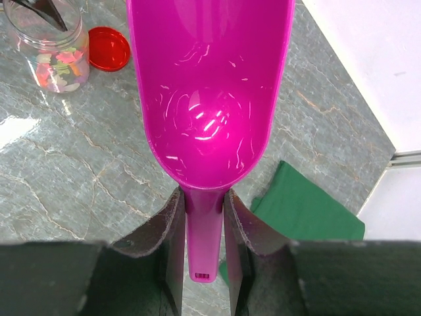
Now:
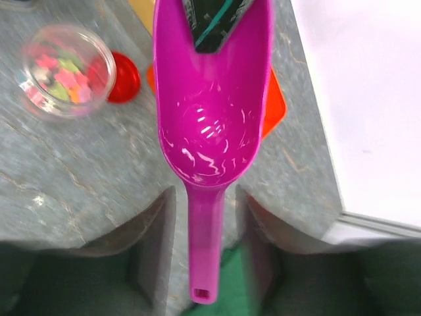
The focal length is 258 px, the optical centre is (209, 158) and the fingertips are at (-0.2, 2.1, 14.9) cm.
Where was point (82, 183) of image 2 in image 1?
[98, 144]
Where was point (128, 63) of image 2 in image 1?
[116, 35]
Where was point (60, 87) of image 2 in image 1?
[62, 64]
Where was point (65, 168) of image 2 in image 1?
[81, 133]
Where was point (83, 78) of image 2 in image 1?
[80, 54]
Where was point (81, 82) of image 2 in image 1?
[78, 57]
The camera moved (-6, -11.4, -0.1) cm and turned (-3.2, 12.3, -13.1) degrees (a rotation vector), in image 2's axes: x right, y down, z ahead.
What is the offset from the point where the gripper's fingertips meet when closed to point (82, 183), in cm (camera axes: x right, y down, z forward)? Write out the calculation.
Match in image 1: (98, 144)
Lens distortion: small
Without the rotation = (98, 144) rotated by (3.2, -12.3, 13.1) degrees = (33, 92)
Parallax in y = 92 − 183 = -91 px
Pixels from centre = 92 − 158 = -66 px
Depth = (focal length × move down − pixels from centre × move ahead) ÷ parallax = (258 × (-11.4) − (-66) × (-0.1)) ÷ (-91) = (-2941.2 − 6.6) ÷ (-91) = -2947.8 ÷ (-91) = 32.4 cm
Right of the camera ≈ -16.1 cm
Down from the camera ≈ 3.1 cm
Offset = (right, down, depth) − fingertips = (-16.1, 3.1, 32.4) − (-0.2, 2.1, 14.9) = (-15.9, 1.0, 17.5) cm
Between the fingers? no
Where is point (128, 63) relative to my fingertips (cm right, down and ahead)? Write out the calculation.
Match in image 1: (116, 35)
Lens distortion: small
Without the rotation = (116, 35) rotated by (3.2, -12.3, 13.1) degrees = (81, -24)
Parallax in y = -24 − 63 = -87 px
Pixels from centre = -24 − 158 = -182 px
Depth = (focal length × move down − pixels from centre × move ahead) ÷ parallax = (258 × (-11.4) − (-182) × (-0.1)) ÷ (-87) = (-2941.2 − 18.2) ÷ (-87) = -2959.4 ÷ (-87) = 34.0 cm
Right of the camera = (x − centre x) × depth ÷ focal length = (128 − 209) × 34.0 ÷ 258 = -10.7 cm
Down from the camera = (y − centre y) × depth ÷ focal length = (63 − 158) × 34.0 ÷ 258 = -12.5 cm
Offset = (right, down, depth) − fingertips = (-10.7, -12.5, 34.0) − (-0.2, 2.1, 14.9) = (-10.5, -14.6, 19.1) cm
Between the fingers? no
